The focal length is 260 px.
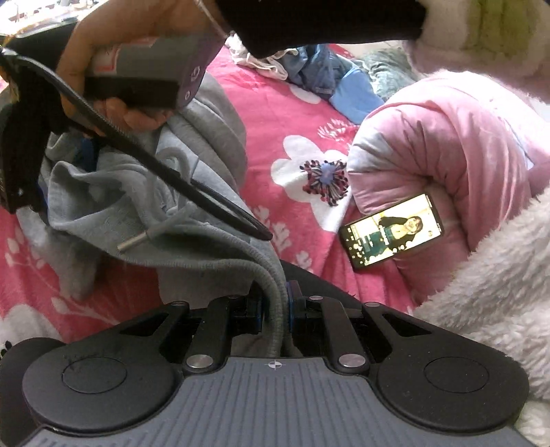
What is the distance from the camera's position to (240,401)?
0.162ft

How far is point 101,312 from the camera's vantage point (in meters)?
0.20

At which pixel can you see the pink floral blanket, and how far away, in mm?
[292,113], 562 mm

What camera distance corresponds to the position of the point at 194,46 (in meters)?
0.12

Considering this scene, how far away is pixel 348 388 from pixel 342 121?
0.72 metres

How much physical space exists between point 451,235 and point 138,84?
45.0cm

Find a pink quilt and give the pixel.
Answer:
(447, 144)

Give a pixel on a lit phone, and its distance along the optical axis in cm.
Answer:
(392, 236), 37.6 cm

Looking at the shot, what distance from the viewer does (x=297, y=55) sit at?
61.3cm

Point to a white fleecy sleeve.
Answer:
(498, 292)

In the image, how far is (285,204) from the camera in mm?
389

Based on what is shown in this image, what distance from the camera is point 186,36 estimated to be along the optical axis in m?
0.11

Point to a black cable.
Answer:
(179, 182)

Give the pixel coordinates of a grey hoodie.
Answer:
(138, 199)

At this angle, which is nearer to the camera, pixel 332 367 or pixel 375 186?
pixel 332 367

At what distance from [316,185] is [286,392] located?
415 millimetres

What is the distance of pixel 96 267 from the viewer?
0.21 m

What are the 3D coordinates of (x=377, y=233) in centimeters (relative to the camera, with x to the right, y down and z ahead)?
(15.1, 0.9, 38.5)

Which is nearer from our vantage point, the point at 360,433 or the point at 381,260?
the point at 360,433

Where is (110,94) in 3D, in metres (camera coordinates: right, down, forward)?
(-0.114, -0.090, 0.130)

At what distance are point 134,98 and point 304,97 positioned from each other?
0.59 meters

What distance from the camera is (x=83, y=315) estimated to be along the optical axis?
18.7 centimetres

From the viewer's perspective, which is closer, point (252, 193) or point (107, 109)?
point (107, 109)
